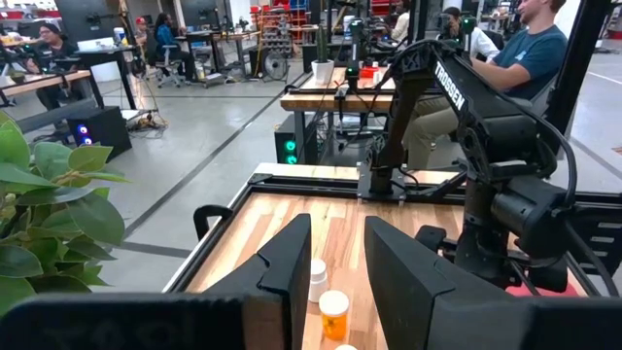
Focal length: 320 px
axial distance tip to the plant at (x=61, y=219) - 7.6 cm
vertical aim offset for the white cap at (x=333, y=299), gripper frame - 28.8 cm down
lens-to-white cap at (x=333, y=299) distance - 48.7 cm
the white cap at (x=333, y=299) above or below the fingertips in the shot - below
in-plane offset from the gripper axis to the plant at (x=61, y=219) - 16.7 cm to the left; 3.5 cm down
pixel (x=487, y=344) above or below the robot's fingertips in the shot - below
